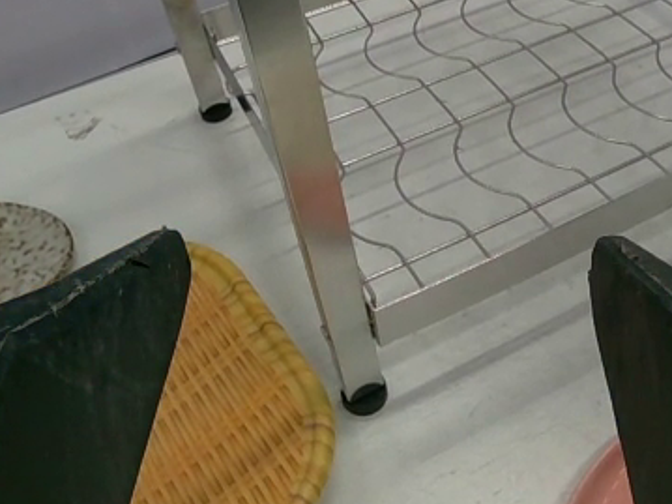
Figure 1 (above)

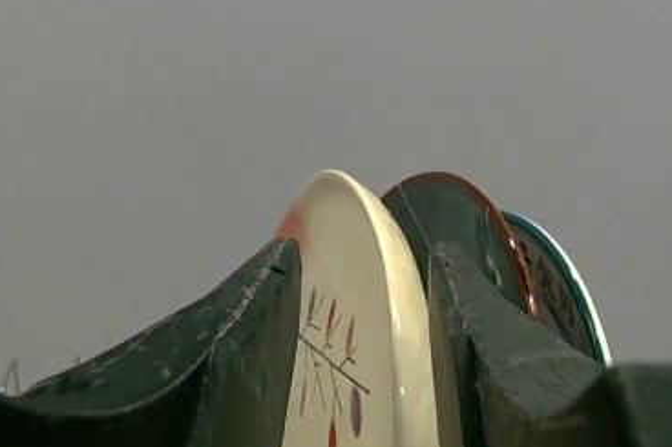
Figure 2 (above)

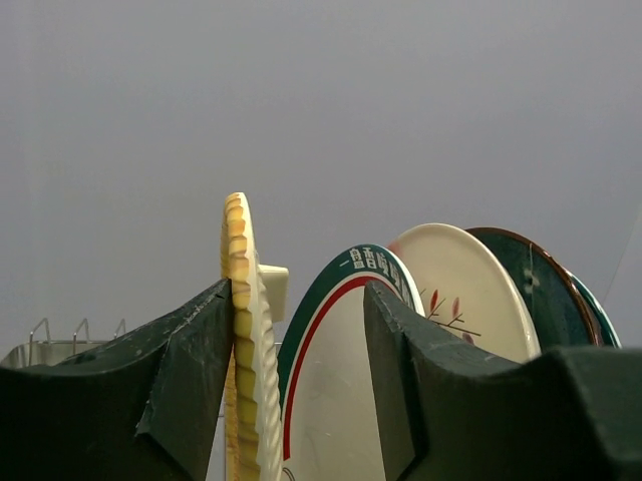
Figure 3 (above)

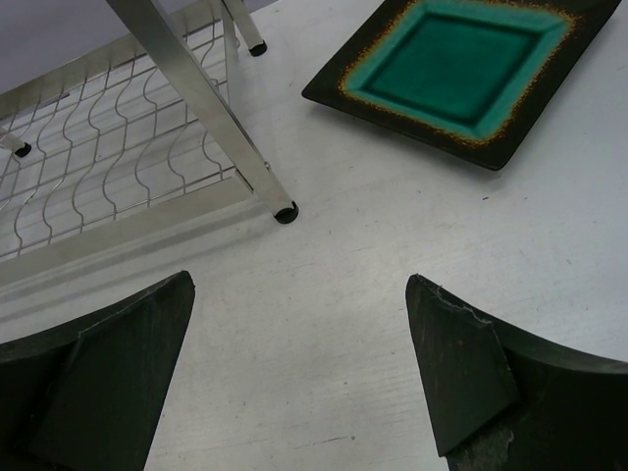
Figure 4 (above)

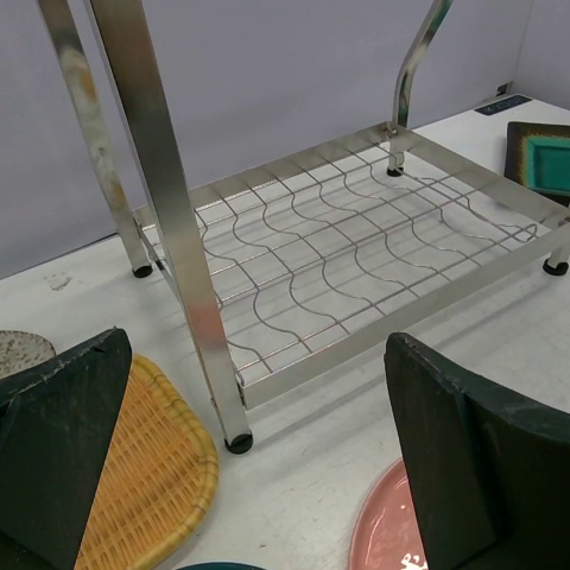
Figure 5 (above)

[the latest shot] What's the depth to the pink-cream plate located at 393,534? 31.5 cm.
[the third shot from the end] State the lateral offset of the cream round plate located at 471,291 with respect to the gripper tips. That's 9.0 cm right.
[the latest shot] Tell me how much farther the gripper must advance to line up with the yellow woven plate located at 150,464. About 3.9 cm along the axis.
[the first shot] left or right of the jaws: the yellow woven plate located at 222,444 From what I can see, left.
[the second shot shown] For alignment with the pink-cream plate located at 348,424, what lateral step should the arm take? 0.6 cm left, roughly.
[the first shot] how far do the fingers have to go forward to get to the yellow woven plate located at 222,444 Around 3.4 cm to go.
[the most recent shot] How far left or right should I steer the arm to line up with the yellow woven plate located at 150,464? It's 8.8 cm left.
